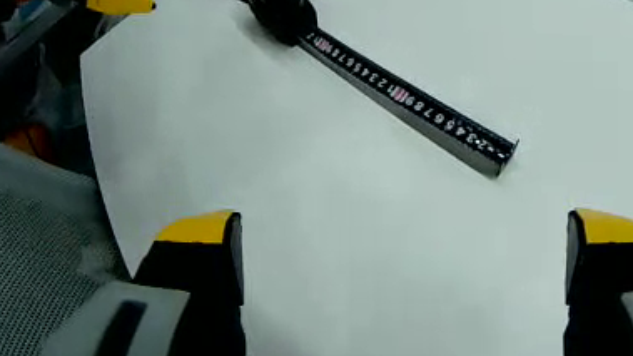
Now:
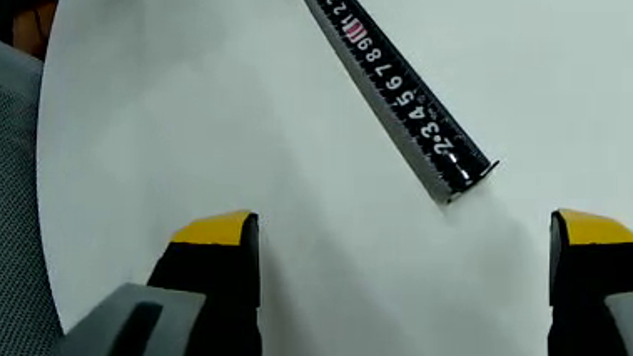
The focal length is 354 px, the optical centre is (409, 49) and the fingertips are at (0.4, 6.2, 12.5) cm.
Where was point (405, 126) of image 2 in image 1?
[456, 139]
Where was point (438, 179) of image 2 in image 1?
[487, 162]
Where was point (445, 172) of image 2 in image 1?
[490, 157]
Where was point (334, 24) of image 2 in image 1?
[383, 93]
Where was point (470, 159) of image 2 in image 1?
[501, 146]
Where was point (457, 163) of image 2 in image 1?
[494, 150]
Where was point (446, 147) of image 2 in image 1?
[484, 144]
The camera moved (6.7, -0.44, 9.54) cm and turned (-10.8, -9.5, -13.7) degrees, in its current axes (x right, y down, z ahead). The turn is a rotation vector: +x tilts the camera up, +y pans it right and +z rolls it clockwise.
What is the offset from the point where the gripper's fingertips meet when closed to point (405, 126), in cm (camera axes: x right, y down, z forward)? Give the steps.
Match in image 1: (456, 139)
Lens distortion: small
With the camera's turn undone = (456, 139) rotated by (10.8, 9.5, 13.7) degrees = (500, 88)
Disparity in x = 500 - 405 = 95 px
Pixels from centre = 500 - 409 = 91 px
Depth = (focal length · move right - pixels from centre · move ahead) / disparity = (354 · 6.7 - 91 · 9.54) / 95 = (2371.8 - 868.14) / 95 = 1503.66 / 95 = 15.8 cm
Right of the camera = (x - centre x) · depth / focal length = (405 - 409) · 15.8 / 354 = -0.2 cm
Down from the camera = (y - centre y) · depth / focal length = (126 - 49) · 15.8 / 354 = 3.4 cm
From the fingertips = (right, down, depth) - fingertips = (-0.2, 3.4, 15.8) - (0.4, 6.2, 12.5) = (-0.6, -2.8, 3.3) cm
If I closed now, would that point be between the fingertips? no
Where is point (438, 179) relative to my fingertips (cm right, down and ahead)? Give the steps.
Match in image 1: (487, 162)
Lens distortion: small
With the camera's turn undone = (487, 162) rotated by (10.8, 9.5, 13.7) degrees = (524, 118)
Disparity in x = 524 - 438 = 86 px
Pixels from centre = 524 - 409 = 115 px
Depth = (focal length · move right - pixels from centre · move ahead) / disparity = (354 · 6.7 - 115 · 9.54) / 86 = (2371.8 - 1097.1) / 86 = 1274.7 / 86 = 14.8 cm
Right of the camera ≈ 1.3 cm
Down from the camera ≈ 5.7 cm
From the fingertips = (right, down, depth) - fingertips = (1.3, 5.7, 14.8) - (0.4, 6.2, 12.5) = (0.9, -0.5, 2.3) cm
If I closed now, would that point be between the fingertips? no
